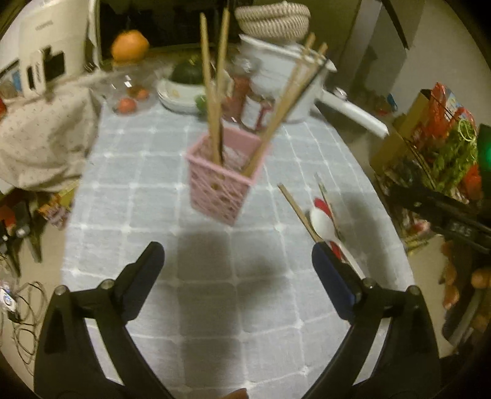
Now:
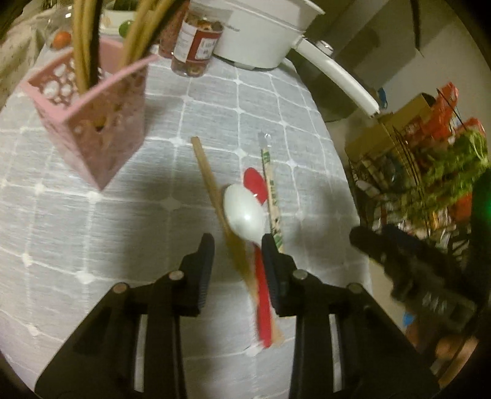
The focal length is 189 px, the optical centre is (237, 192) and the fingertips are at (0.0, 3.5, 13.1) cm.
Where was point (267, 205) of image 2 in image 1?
[332, 219]
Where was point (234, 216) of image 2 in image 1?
[319, 228]
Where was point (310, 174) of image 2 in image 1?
[351, 194]
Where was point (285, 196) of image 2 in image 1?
[340, 212]
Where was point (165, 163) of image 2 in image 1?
[268, 203]
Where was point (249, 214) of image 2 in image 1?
[326, 225]
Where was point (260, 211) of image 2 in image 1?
[331, 223]
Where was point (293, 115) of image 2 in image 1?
[330, 154]
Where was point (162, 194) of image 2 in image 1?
[273, 222]
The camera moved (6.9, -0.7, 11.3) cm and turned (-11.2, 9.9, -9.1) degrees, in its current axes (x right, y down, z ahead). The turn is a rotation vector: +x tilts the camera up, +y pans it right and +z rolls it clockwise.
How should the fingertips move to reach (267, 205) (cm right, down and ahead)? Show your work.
Same point in image 1: (332, 219)
Lens distortion: too large to triangulate
Estimated depth: about 19.7 cm
Right of the camera = (x - centre x) * depth / focal length = (267 - 237) * 19.7 / 189 = 3.1 cm
Down from the camera = (y - centre y) * depth / focal length = (205 - 192) * 19.7 / 189 = 1.4 cm
Offset = (right, down, depth) - fingertips = (3.1, 1.4, 19.7) - (0.0, 3.5, 13.1) = (3.1, -2.1, 6.6) cm
Would the fingertips close on that exact spot? no
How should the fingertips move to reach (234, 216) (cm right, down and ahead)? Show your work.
Same point in image 1: (319, 228)
Lens distortion: too large to triangulate
Estimated depth: about 16.3 cm
Right of the camera = (x - centre x) * depth / focal length = (234 - 237) * 16.3 / 189 = -0.3 cm
Down from the camera = (y - centre y) * depth / focal length = (216 - 192) * 16.3 / 189 = 2.1 cm
Offset = (right, down, depth) - fingertips = (-0.3, 2.1, 16.3) - (0.0, 3.5, 13.1) = (-0.3, -1.4, 3.2) cm
Would the fingertips close on that exact spot? no
